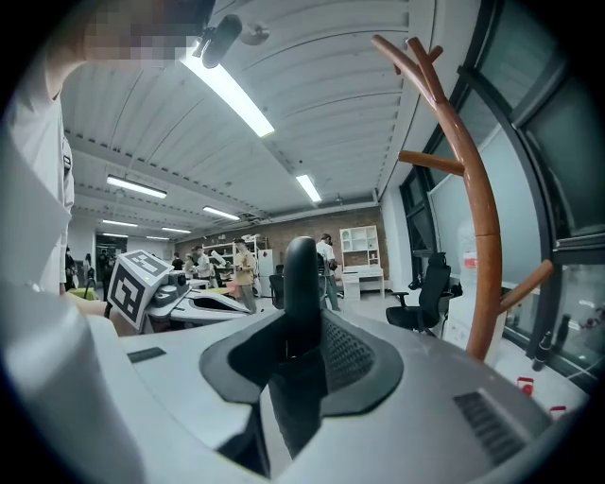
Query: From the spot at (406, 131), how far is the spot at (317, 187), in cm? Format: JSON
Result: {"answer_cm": 234.8}
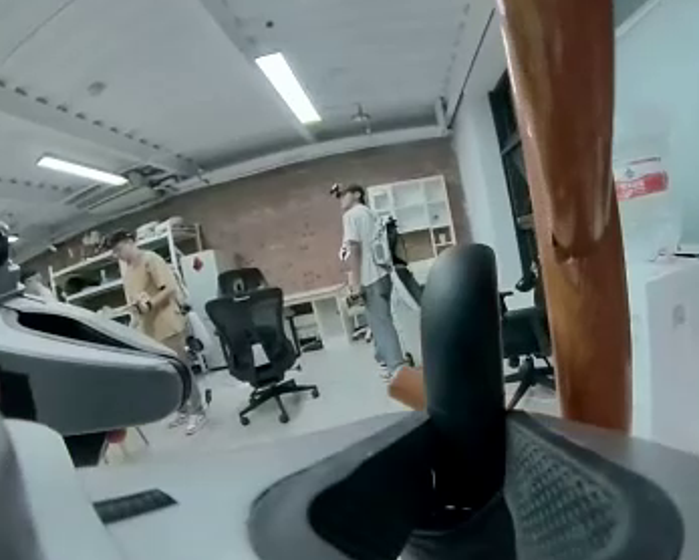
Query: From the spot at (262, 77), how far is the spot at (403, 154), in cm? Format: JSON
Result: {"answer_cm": 215.5}
